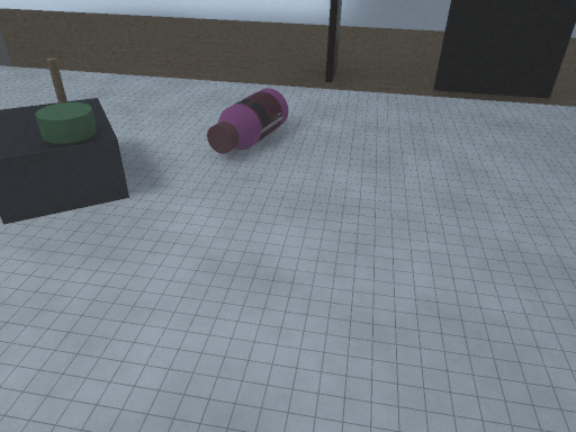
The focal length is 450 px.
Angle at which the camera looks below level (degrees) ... 33
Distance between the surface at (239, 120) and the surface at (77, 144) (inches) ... 6.2
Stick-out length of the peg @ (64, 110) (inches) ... 0.8
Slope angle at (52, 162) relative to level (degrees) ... 90
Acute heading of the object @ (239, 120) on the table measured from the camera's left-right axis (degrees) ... 63
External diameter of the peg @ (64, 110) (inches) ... 1.7
